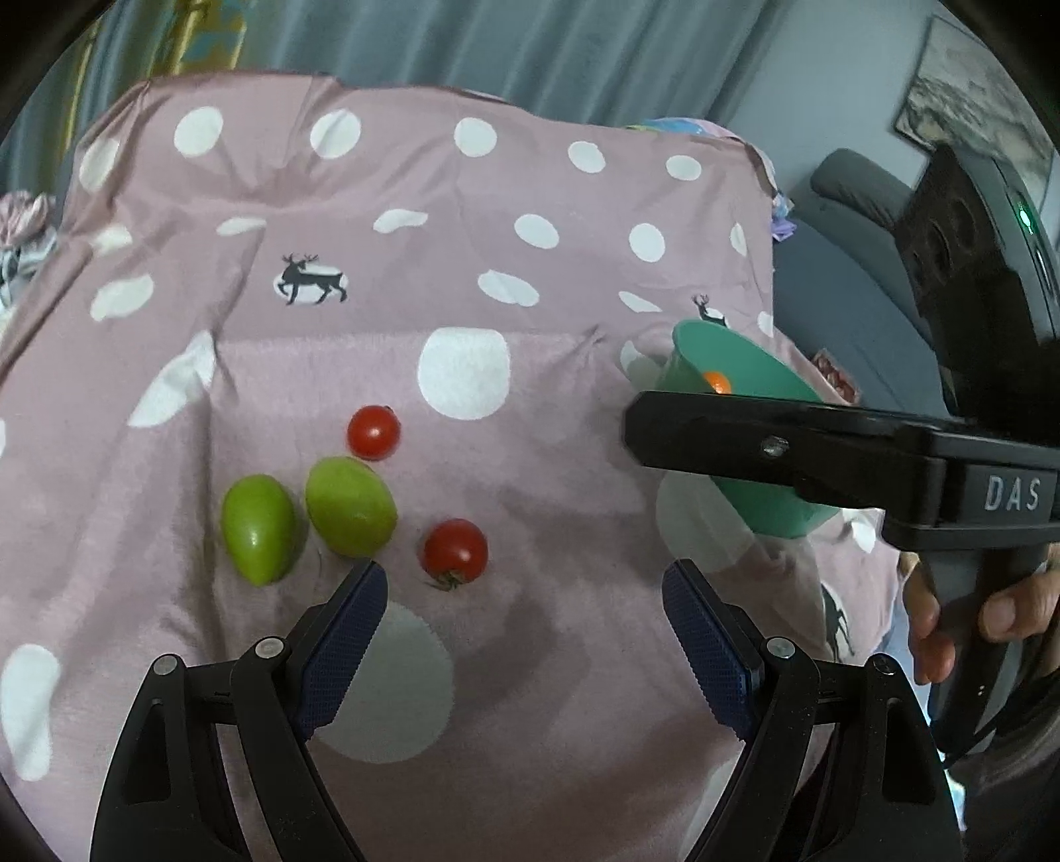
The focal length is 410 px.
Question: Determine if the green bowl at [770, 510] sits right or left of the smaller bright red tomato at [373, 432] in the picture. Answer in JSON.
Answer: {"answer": "right"}

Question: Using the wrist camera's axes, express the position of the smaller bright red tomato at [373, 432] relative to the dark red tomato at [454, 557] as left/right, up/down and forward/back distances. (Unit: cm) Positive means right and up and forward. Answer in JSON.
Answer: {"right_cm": -4.8, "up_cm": 5.4, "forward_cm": 3.3}

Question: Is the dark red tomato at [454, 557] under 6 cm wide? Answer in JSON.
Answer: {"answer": true}

